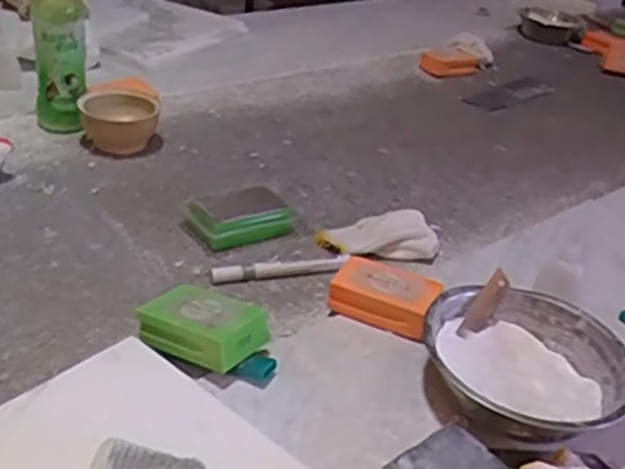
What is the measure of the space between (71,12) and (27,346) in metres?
0.45

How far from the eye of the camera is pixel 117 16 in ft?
4.18

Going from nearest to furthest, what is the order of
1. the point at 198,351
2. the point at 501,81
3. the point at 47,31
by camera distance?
the point at 198,351 < the point at 47,31 < the point at 501,81

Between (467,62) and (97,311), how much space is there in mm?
915

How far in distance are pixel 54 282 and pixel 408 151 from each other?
502 millimetres

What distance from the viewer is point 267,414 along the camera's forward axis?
1.762ft

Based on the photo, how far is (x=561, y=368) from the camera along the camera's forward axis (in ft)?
1.98

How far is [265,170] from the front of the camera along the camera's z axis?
35.89 inches

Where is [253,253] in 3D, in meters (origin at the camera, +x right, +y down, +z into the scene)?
(-0.060, 0.019, 0.735)

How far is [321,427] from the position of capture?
0.53 metres

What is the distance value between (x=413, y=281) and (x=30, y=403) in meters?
0.33

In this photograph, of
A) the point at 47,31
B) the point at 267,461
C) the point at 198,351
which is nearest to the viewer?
the point at 267,461

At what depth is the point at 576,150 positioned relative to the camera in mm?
1061

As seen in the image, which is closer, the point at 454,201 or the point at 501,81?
the point at 454,201

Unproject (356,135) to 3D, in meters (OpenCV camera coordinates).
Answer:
(0.063, -0.140, 1.028)

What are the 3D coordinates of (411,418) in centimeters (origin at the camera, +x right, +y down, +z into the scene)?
(7.6, 14.1, 55.6)

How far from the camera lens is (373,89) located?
1.20 metres

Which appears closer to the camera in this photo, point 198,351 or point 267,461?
point 267,461

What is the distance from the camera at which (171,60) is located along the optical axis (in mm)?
1160

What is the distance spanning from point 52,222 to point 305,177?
0.30 metres

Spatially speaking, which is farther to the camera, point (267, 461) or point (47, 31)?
point (47, 31)

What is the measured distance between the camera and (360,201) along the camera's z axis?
85.7cm

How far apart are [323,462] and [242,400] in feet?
0.26
